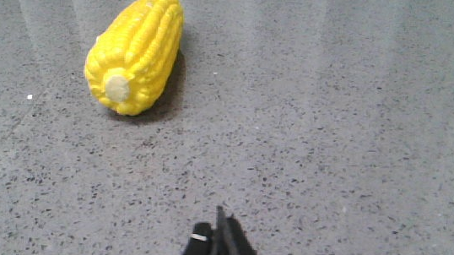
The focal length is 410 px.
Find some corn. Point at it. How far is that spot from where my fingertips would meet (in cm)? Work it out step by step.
Where the fingertips would meet: at (221, 252), depth ≈ 11.7 cm
Corn: at (130, 60), depth ≈ 23.6 cm
Ahead = object depth − fingertip depth = 23.6 − 11.7 = 11.9 cm
Right of the fingertips ≈ -4.9 cm
Down from the fingertips ≈ -7.6 cm
Distance = √(ahead² + right² + down²) = √(11.9² + (-4.9)² + (-7.6)²) = 14.9 cm
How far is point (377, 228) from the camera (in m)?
0.187
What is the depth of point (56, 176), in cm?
21.8
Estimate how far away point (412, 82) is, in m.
0.303
